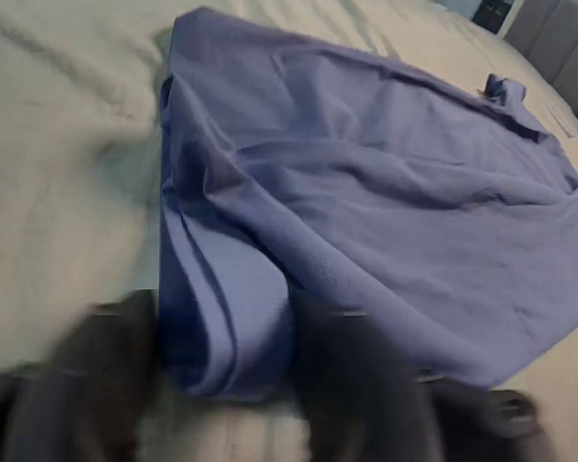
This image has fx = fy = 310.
point (316, 333) observed depth (mm) ... 102
point (58, 25) observed depth (mm) ... 182
point (70, 25) observed depth (mm) ... 187
point (115, 88) observed depth (mm) ... 170
point (141, 51) observed depth (mm) ... 197
point (212, 176) observed depth (mm) ... 144
